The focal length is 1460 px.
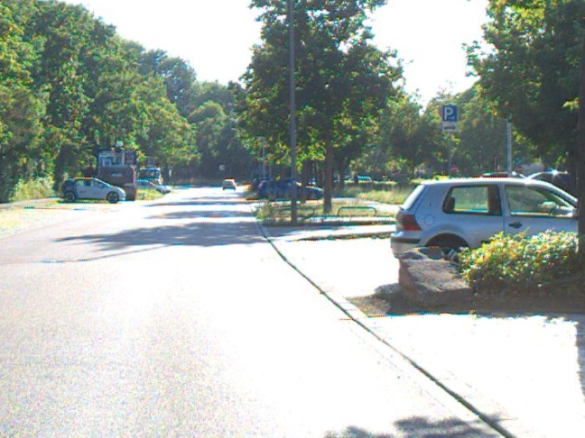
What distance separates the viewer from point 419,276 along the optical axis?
17.7 m

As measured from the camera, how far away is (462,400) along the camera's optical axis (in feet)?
34.7

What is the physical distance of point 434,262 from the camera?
18397mm

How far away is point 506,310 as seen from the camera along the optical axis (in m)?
16.9

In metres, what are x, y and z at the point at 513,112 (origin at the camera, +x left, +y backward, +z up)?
(-8.66, -58.26, 4.04)

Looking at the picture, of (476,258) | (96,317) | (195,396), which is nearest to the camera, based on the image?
(195,396)

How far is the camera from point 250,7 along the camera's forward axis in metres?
60.4

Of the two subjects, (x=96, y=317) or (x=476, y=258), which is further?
(x=476, y=258)

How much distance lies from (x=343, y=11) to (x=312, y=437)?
5115cm

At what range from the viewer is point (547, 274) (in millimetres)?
17477

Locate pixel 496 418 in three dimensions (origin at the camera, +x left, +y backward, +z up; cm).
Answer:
(-132, -967, -124)

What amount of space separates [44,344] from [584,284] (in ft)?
22.1

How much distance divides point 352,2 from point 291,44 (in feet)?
33.4

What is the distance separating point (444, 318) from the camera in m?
16.5

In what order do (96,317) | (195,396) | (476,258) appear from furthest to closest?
(476,258) > (96,317) > (195,396)

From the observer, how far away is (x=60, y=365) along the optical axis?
39.7 ft

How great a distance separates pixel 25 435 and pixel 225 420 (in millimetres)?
1382

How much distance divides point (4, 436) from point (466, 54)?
53716mm

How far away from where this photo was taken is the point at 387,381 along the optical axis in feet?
38.0

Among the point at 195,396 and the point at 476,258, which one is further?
the point at 476,258

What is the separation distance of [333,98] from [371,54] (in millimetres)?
2213

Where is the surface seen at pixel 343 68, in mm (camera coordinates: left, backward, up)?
(-2016, -58326, 5719)
